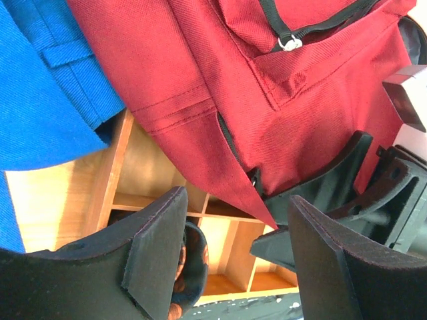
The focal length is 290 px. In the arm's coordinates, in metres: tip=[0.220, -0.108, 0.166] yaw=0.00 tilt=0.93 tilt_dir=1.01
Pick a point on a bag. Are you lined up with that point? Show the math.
Bag: pixel (216, 80)
Spot straight below the gripper: (144, 163)
Gap right in the picture ≈ 0.019 m
Gap up in the picture ≈ 0.068 m
Picture right, in the arm's axes = (cos(yaw), sin(yaw)) = (cos(0.00), sin(0.00)) = (1.000, 0.000)
Picture up, in the arm's axes = (-sin(yaw), cos(yaw)) = (0.000, 1.000)
Move = gap right · picture right + gap up · picture up = 0.019 · (1.000, 0.000) + 0.068 · (0.000, 1.000) = (0.019, 0.068) m
New position = tip + move = (0.220, -0.108) + (0.019, 0.068) = (0.239, -0.040) m
Length of the move = √(0.019² + 0.068²) = 0.071 m
Lined up (within 0.02 m)? 0.071 ≥ 0.02, so no
